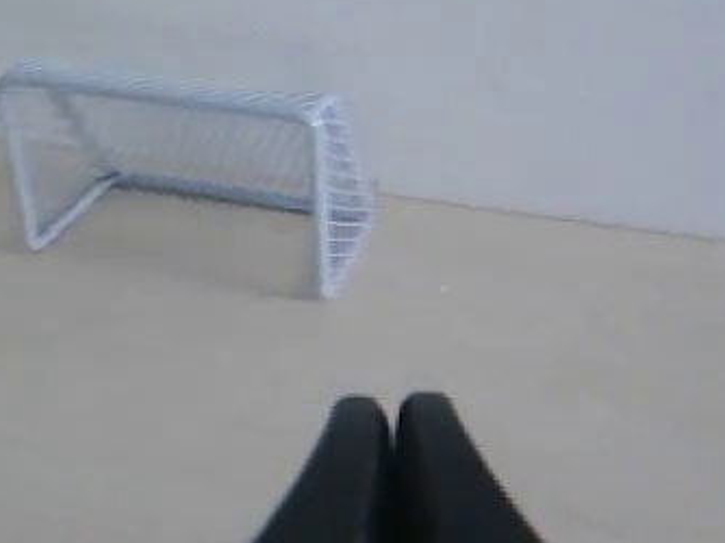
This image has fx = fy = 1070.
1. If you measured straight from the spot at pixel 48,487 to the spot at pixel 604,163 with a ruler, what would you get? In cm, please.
36.8 cm.
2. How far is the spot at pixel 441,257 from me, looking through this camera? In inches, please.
26.3 in.
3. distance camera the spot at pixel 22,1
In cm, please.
73.5 cm.
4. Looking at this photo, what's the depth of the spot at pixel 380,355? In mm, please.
595 mm.
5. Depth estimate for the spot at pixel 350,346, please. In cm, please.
60.3 cm.
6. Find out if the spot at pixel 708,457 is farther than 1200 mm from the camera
No.
